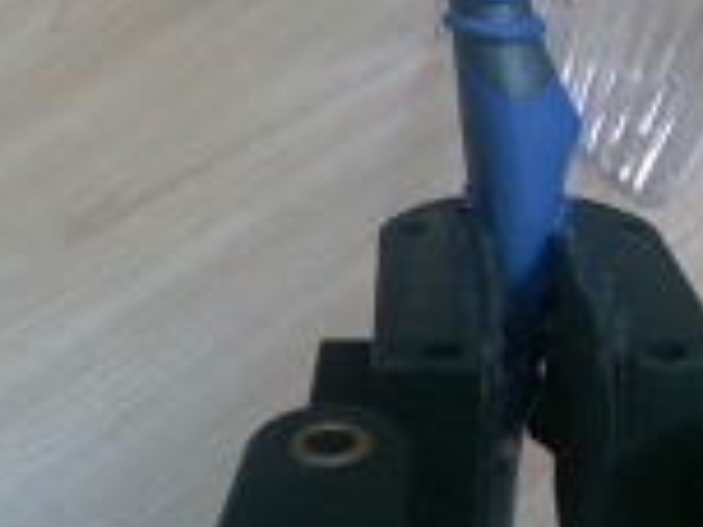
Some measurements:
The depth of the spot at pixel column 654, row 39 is 0.198 metres.
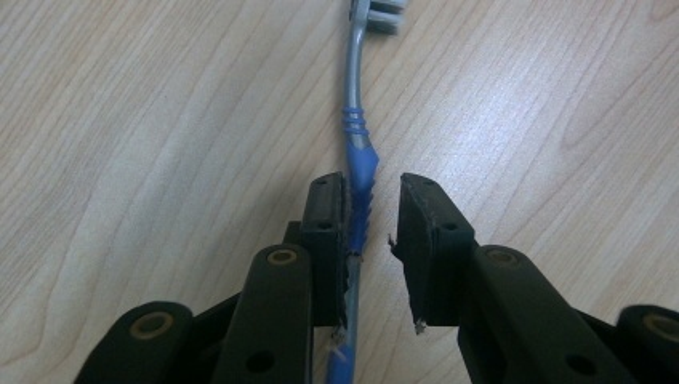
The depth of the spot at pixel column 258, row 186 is 0.126 metres.
